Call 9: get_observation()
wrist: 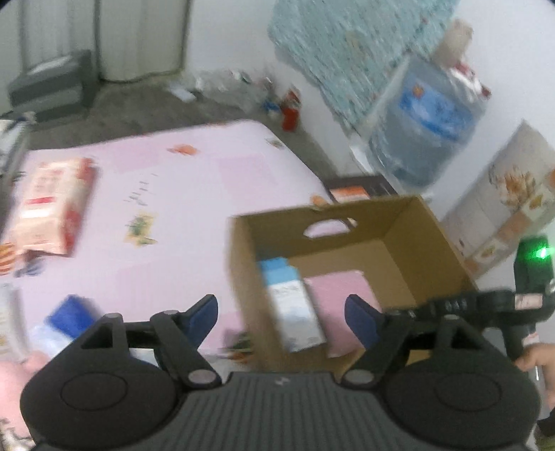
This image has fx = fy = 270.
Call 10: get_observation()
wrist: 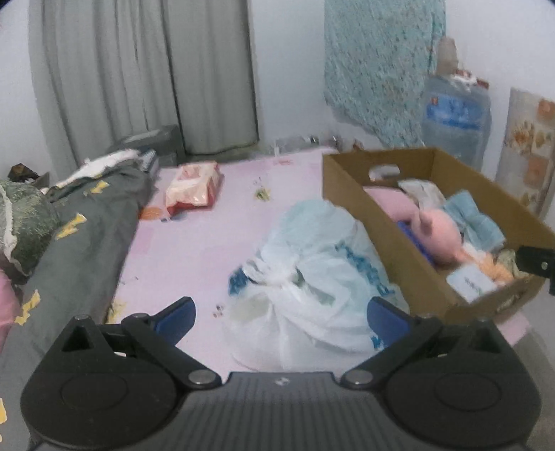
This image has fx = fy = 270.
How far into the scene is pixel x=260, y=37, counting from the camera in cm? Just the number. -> 174.2
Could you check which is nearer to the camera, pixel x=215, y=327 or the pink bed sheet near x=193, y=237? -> pixel x=215, y=327
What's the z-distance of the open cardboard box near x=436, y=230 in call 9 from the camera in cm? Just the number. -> 31.6
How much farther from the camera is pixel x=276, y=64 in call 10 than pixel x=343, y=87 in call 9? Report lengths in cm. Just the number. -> 77.1
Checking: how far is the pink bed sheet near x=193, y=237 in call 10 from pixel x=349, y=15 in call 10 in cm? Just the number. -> 178.8
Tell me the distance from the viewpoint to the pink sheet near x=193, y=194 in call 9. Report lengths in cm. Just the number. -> 42.1
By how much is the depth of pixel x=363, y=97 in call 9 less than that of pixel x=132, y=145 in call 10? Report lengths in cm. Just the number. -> 72.9
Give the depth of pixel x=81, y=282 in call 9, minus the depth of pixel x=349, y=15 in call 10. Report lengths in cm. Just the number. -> -105.0
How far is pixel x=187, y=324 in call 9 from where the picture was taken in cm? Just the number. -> 9.9
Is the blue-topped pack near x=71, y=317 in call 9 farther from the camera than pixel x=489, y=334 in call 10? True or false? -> true
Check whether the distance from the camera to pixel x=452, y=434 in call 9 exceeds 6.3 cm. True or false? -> false
